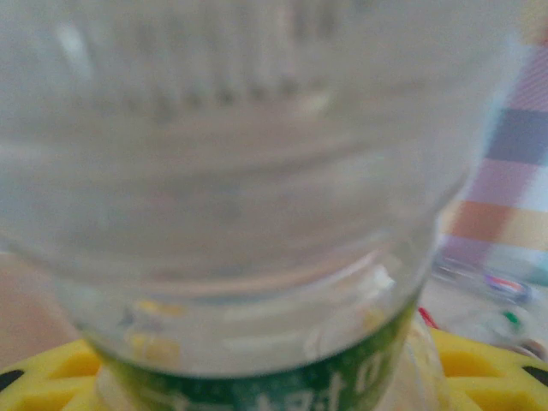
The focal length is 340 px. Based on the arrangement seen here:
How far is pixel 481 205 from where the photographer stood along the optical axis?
2.005 feet

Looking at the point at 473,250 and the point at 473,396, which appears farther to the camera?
the point at 473,250

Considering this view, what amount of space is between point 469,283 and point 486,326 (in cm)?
11.6

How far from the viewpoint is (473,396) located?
0.059 meters

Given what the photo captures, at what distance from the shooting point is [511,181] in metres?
0.572

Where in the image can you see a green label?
(282, 381)

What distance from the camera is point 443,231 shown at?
664mm

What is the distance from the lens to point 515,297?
60.3 cm

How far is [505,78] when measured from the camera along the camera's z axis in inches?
19.09

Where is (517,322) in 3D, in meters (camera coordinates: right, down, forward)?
(0.411, 0.192, 0.551)

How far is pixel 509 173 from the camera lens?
1.852 feet

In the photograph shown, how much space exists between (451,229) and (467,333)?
8.16 inches

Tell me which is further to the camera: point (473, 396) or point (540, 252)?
point (540, 252)

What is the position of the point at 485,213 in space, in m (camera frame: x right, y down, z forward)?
(0.403, 0.013, 0.620)

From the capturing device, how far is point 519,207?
0.597 m

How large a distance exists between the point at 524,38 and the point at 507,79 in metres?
0.054

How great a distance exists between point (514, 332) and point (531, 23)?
0.465 meters

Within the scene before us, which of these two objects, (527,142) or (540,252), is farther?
(540,252)
